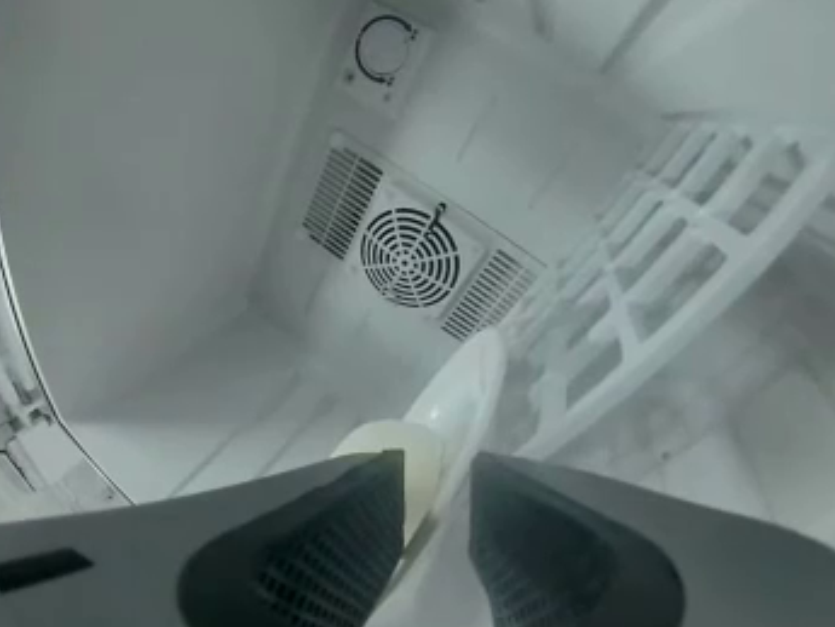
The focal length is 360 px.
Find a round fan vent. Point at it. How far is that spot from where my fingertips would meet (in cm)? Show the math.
Where the fingertips would meet: pixel (415, 440), depth: about 10.7 cm
Round fan vent: pixel (410, 257), depth: about 27.0 cm
Ahead = object depth - fingertip depth = 27.0 - 10.7 = 16.3 cm
Right of the fingertips: about -1.4 cm
Down from the fingertips: about -6.1 cm
Distance = sqrt(ahead^2 + right^2 + down^2) = sqrt(16.3^2 + (-1.4)^2 + (-6.1)^2) = 17.5 cm
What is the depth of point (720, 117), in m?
0.10
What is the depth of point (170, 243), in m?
0.22
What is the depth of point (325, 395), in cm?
34.0
